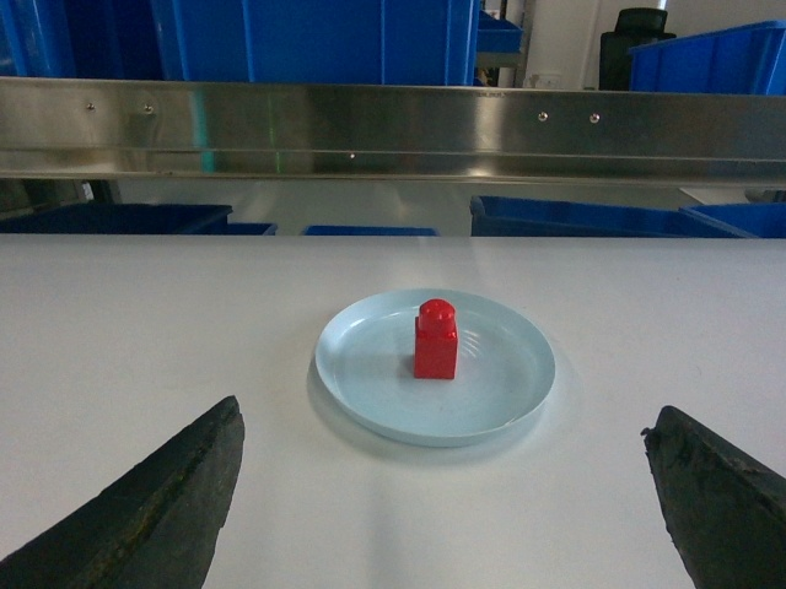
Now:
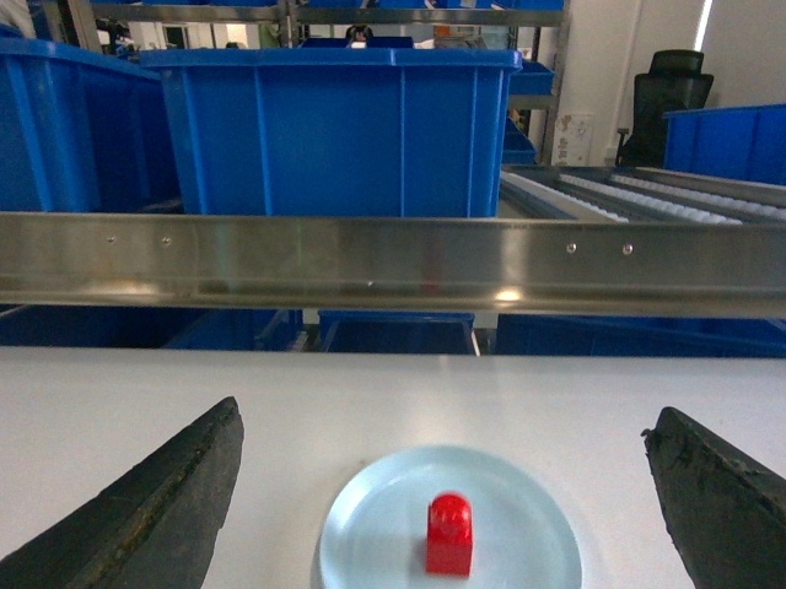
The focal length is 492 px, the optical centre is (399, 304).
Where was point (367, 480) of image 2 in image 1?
[355, 312]
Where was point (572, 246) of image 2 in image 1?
[544, 114]
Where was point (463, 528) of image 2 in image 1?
[449, 327]
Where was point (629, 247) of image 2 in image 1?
[596, 116]
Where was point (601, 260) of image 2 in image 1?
[570, 131]
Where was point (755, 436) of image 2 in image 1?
[708, 289]
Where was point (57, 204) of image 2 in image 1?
[29, 66]
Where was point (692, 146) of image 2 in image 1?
[655, 75]
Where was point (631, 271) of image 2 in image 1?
[599, 143]
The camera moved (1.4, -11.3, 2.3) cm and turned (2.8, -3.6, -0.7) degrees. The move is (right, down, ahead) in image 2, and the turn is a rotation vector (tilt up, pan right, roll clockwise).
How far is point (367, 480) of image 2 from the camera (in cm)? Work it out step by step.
In image 1: (355, 312)
Lens distortion: small
With the camera's turn undone = (355, 312) rotated by (-2.8, 3.6, 0.7) degrees = (386, 336)
Disparity in y = 336 - 480 = -144 px
Pixels from centre = 336 - 304 = 32 px
Depth = (focal length * move down - pixels from centre * move ahead) / disparity = (492 * (-11.3) - 32 * 2.3) / (-144) = (-5559.6 - 73.6) / (-144) = -5633.2 / (-144) = 39.1 cm
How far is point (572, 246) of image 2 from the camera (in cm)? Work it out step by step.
In image 1: (544, 114)
Lens distortion: small
With the camera's turn undone = (544, 114) rotated by (-2.8, 3.6, 0.7) degrees = (578, 139)
Disparity in y = 139 - 246 = -107 px
Pixels from centre = 139 - 304 = -165 px
Depth = (focal length * move down - pixels from centre * move ahead) / disparity = (492 * (-11.3) - (-165) * 2.3) / (-107) = (-5559.6 - (-379.5)) / (-107) = -5180.1 / (-107) = 48.4 cm
